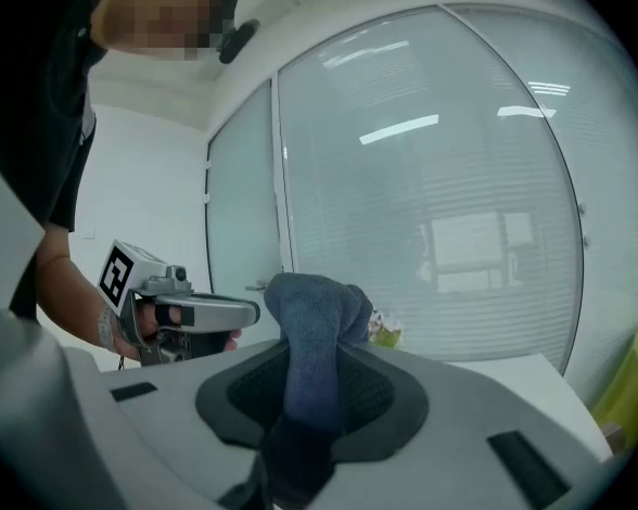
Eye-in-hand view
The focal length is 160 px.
| pixel <362, 306> camera depth | 11.3 cm |
| camera range to the cloth at <315, 310> | 9.6 cm |
| pixel <446, 241> distance to camera | 40.7 cm |
| pixel <437, 209> distance from lens | 41.4 cm |
